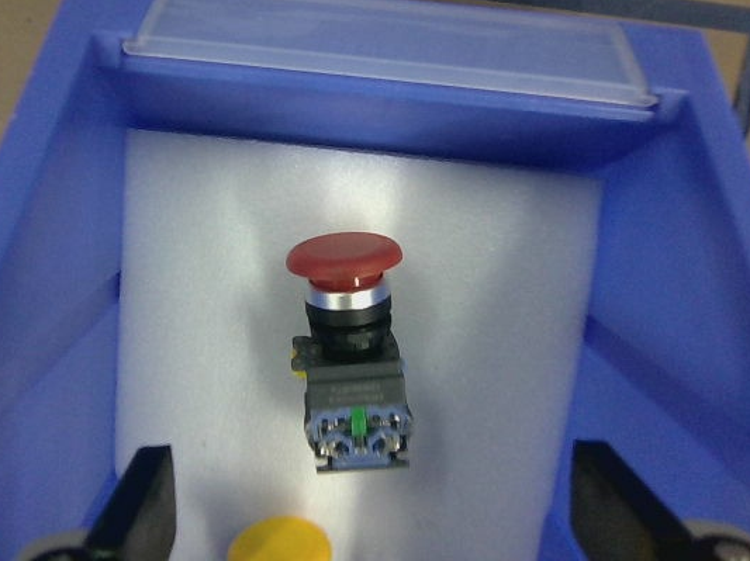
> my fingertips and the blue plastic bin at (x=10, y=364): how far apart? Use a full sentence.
The blue plastic bin at (x=10, y=364) sits 89 millimetres from the gripper's fingertips.
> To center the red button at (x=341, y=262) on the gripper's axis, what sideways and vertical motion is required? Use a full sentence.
In its own frame, the gripper should go toward the red button at (x=341, y=262) by 6 millimetres to the left and 42 millimetres up.
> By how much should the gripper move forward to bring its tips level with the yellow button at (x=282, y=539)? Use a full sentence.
Projected onto the approach axis, the distance from the fingertips to the yellow button at (x=282, y=539) comes to 81 millimetres.
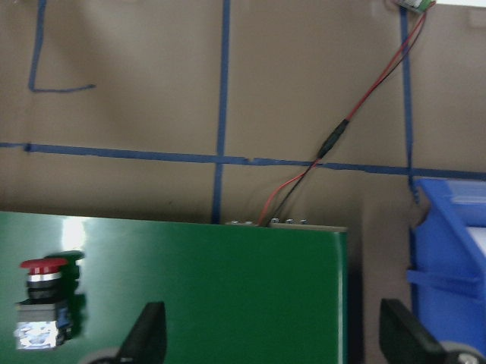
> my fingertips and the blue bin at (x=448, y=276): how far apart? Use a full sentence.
The blue bin at (x=448, y=276) sits 254 millimetres from the gripper's fingertips.
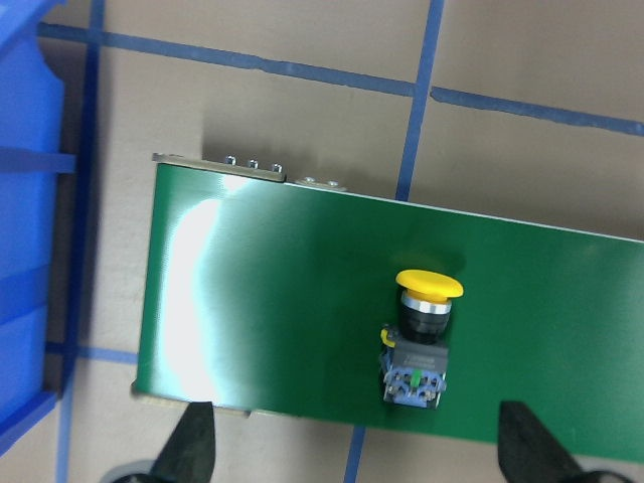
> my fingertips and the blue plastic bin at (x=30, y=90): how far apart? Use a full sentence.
The blue plastic bin at (x=30, y=90) sits 281 millimetres from the gripper's fingertips.
